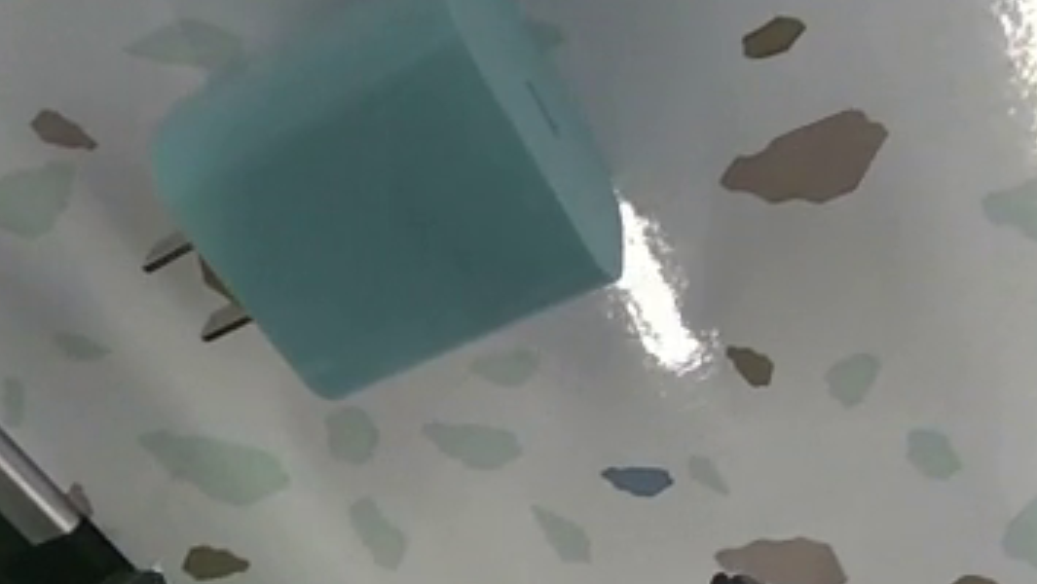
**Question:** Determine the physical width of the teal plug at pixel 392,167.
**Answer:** 1.9 in

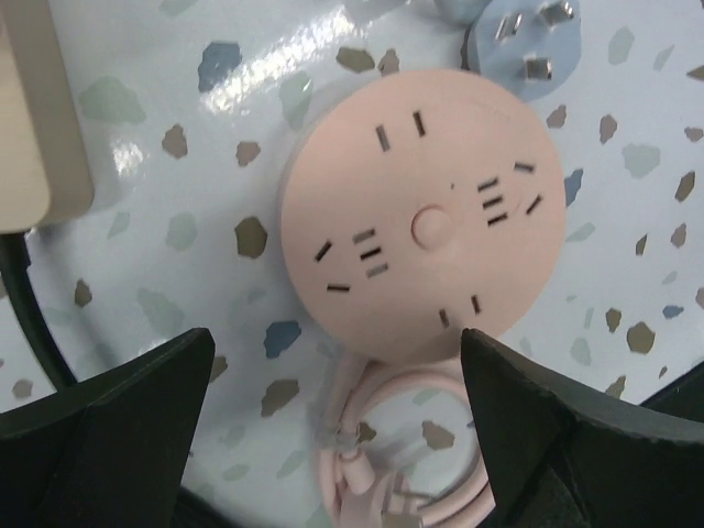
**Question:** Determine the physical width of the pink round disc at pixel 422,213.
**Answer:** 3.9 in

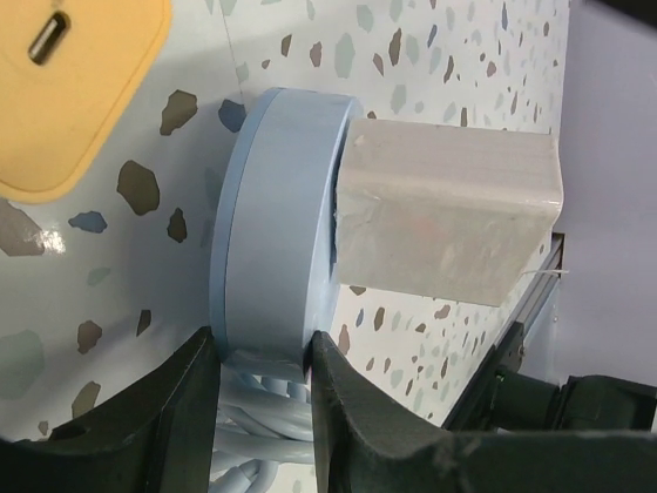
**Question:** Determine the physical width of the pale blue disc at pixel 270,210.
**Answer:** 1.3 in

